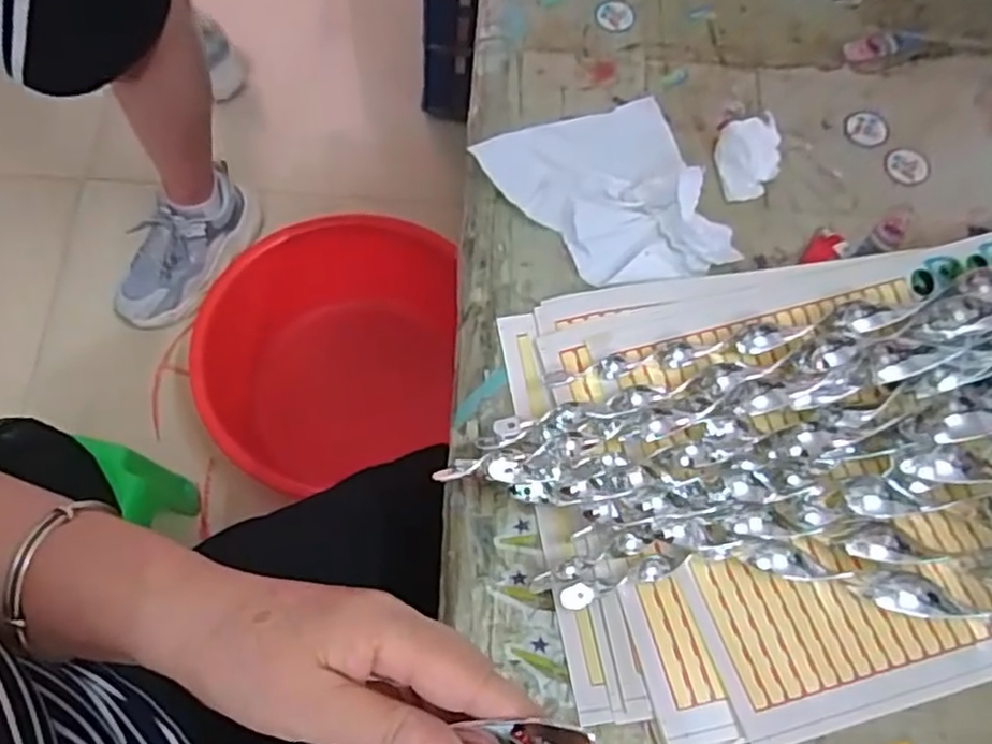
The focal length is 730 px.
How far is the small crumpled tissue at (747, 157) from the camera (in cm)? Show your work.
Opposite edges: (747, 118), (747, 201)
Physical size ≈ 5.0 cm
Size in pixels = 201 − 118 = 83 px
Distance from the camera = focal length × physical size / size in pixels = 730 × 5.0 / 83 = 44.0 cm
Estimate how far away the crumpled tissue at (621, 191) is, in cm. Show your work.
Opposite edges: (470, 147), (740, 259)
Physical size ≈ 17.0 cm
Size in pixels = √((740 − 470)² + (259 − 147)²) = 292 px
Distance from the camera = focal length × physical size / size in pixels = 730 × 17.0 / 292 = 42.5 cm
